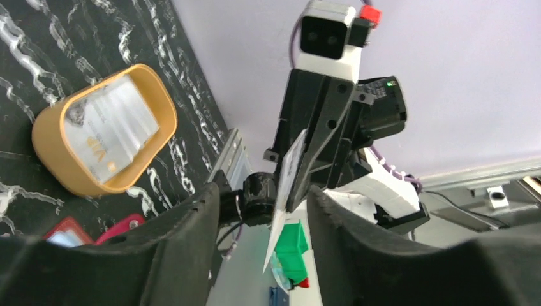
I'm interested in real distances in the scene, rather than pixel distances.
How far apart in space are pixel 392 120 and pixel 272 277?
64.4 centimetres

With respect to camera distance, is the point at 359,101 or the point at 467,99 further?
the point at 467,99

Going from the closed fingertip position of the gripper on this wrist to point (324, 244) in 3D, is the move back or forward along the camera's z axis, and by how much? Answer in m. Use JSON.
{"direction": "back", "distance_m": 0.040}

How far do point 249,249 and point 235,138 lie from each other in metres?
0.296

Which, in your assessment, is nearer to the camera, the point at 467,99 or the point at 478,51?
the point at 478,51

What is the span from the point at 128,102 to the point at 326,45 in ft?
0.853

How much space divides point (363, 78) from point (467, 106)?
267 millimetres

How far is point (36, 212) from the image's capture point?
23.9 centimetres

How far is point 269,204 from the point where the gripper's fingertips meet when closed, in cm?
32.7

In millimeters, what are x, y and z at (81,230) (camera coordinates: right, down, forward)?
(-184, 75, 272)

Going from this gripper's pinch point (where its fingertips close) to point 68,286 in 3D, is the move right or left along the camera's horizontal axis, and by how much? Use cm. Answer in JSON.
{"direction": "left", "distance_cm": 2.9}

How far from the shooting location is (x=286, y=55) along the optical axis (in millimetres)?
647

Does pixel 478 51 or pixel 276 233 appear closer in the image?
pixel 276 233

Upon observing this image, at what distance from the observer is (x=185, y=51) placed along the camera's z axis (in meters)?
0.590

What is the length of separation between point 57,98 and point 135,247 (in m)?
0.297

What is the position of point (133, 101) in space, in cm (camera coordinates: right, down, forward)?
(-17.6, -7.2, 36.7)

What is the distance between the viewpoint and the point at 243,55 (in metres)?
0.657

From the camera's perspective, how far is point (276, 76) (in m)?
0.677

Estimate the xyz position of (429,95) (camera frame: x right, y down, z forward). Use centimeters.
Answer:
(39.7, -14.6, 66.1)

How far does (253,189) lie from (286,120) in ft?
0.812

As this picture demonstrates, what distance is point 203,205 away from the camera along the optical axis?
12.1 centimetres

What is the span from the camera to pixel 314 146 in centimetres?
21.8

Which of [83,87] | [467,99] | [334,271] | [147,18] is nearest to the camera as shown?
[334,271]

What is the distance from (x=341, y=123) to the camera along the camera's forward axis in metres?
0.244

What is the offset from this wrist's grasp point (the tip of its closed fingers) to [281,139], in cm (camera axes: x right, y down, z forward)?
(1.8, -3.3, 12.5)

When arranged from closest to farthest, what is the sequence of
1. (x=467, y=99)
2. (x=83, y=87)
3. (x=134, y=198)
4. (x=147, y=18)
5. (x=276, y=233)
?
(x=276, y=233) < (x=83, y=87) < (x=134, y=198) < (x=147, y=18) < (x=467, y=99)

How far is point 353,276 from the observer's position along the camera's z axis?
0.074m
